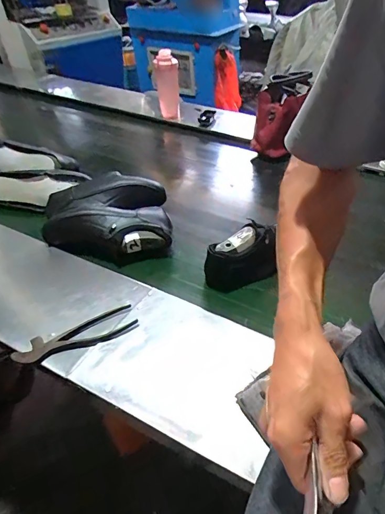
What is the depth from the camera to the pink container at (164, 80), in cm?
138.5
